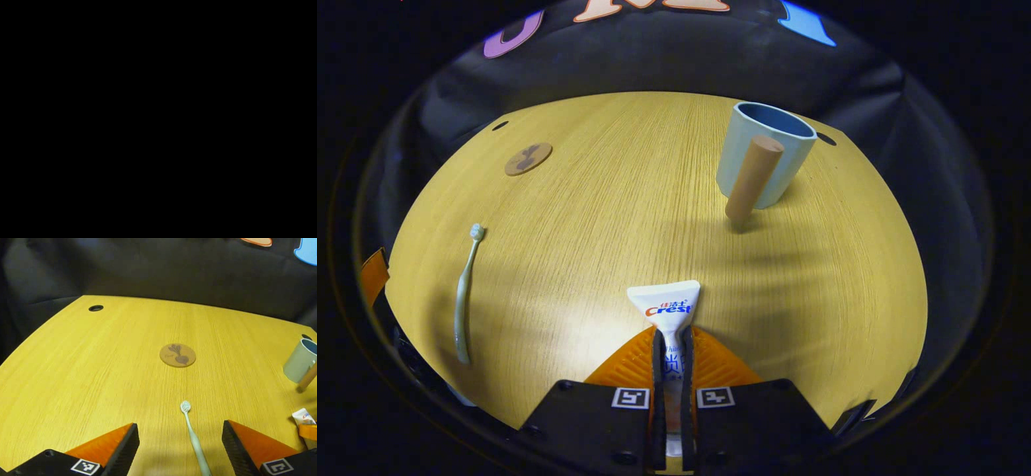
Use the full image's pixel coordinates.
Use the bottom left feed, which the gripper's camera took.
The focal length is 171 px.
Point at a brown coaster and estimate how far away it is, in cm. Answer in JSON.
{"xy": [177, 354], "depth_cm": 39.8}
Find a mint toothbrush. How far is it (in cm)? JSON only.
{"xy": [196, 443], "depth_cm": 22.4}
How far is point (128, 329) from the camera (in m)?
0.46
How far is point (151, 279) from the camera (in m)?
0.58
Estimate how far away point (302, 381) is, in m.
0.30
